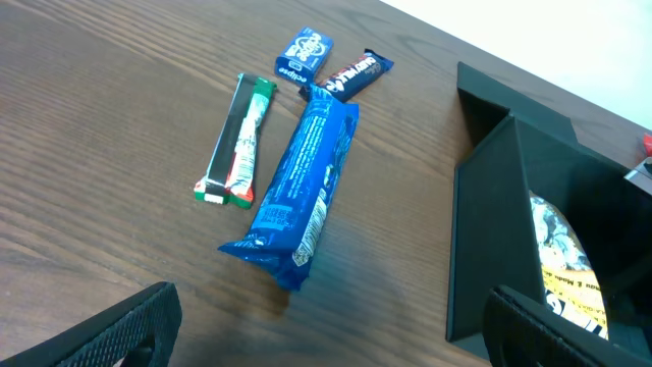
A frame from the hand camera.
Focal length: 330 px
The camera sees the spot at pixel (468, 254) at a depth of 25.8 centimeters.
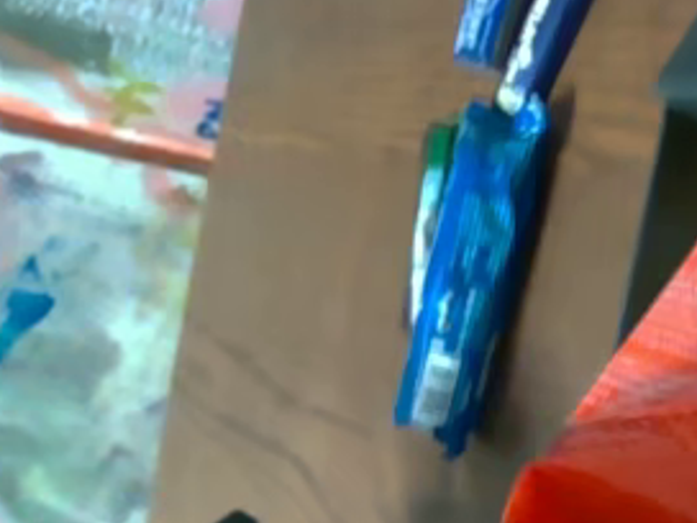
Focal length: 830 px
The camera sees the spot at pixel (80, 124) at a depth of 109.9 centimeters.
